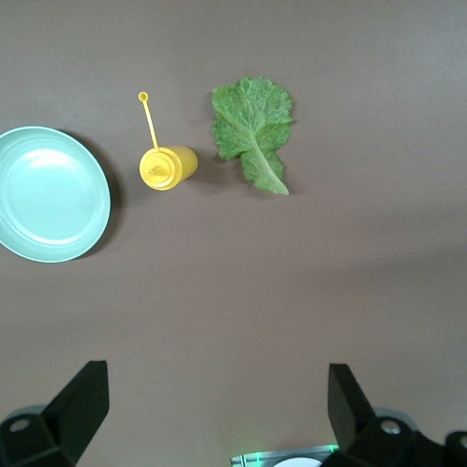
Question: Which should a helper touch first if told to work through the objects from right to left in this photo, the yellow squeeze bottle at (167, 165) or the green lettuce leaf at (254, 121)? Return JSON.
Answer: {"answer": "the green lettuce leaf"}

Question: Suppose the camera faces due south. Is the yellow squeeze bottle at (167, 165) on the east or west side of the green lettuce leaf at (254, 121)? Return JSON.
Answer: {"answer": "east"}

